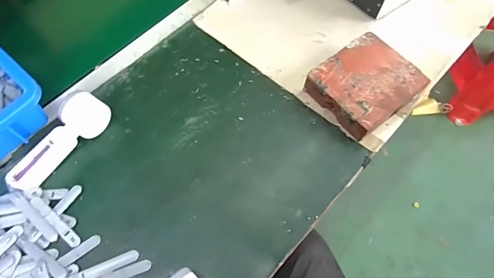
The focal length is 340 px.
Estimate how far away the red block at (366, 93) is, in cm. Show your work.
Endpoints: (339, 123), (404, 58)
Real span: about 15.0 cm
Span in pixels = sqrt((404 - 339)^2 + (123 - 58)^2) = 92 px
Depth = focal length * real span / span in pixels = 340 * 15.0 / 92 = 55.4 cm
